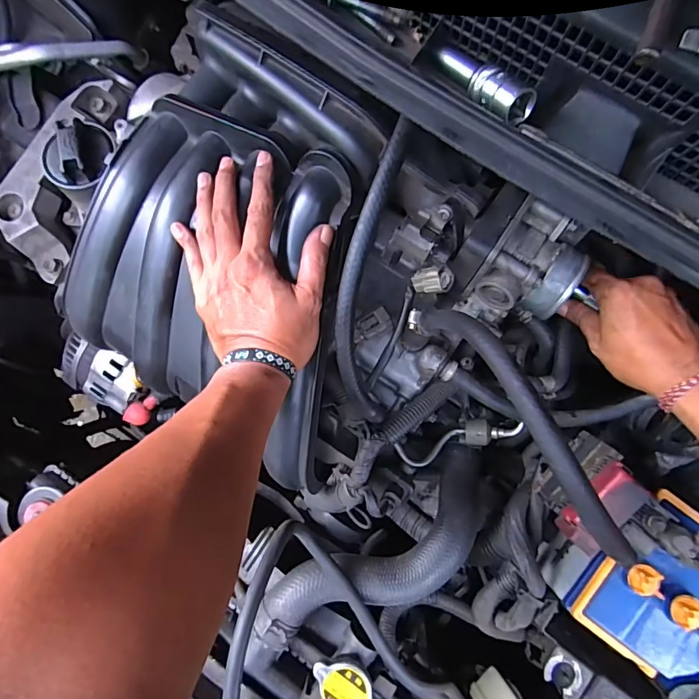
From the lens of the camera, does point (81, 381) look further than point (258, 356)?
Yes

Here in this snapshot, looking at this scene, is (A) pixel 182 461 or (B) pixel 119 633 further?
(A) pixel 182 461

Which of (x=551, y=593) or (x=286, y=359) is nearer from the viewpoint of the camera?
(x=286, y=359)

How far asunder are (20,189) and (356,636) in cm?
57.2

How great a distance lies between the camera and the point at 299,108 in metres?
0.356

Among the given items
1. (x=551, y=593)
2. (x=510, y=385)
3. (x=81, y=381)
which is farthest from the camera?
(x=81, y=381)

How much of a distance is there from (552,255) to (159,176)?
1.092ft

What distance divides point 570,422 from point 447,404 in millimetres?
124

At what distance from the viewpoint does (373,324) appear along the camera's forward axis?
1.372ft

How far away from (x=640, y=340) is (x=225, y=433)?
311mm

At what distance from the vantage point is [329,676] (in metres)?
0.401

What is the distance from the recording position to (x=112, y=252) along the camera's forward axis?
41.5 centimetres

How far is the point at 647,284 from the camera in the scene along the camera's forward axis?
0.360 meters

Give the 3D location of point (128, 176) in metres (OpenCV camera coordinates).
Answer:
(-0.192, -0.150, 0.399)

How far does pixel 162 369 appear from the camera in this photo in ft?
1.442

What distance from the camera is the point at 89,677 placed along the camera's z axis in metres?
0.137

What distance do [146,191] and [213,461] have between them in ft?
0.928

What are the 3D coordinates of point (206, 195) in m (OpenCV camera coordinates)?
(-0.114, -0.123, 0.367)

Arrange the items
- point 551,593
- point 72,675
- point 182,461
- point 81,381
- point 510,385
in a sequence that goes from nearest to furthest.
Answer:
1. point 72,675
2. point 182,461
3. point 510,385
4. point 551,593
5. point 81,381

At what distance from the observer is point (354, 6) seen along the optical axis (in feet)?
0.937

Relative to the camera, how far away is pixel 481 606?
0.457m

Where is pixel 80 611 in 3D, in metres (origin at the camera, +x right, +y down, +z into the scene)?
(-0.085, 0.083, 0.145)

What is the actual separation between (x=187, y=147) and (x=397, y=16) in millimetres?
206
